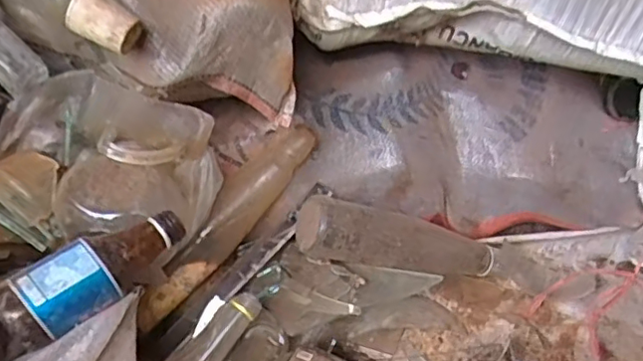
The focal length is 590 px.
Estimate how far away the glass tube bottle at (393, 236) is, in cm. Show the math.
Endpoints: (295, 222), (491, 268)
Physical size ≈ 21.6 cm
Apparent size = sqrt((491 - 295)^2 + (268 - 222)^2) = 201 px
Depth = focal length * physical size / apparent size = 590 * 21.6 / 201 = 63.4 cm
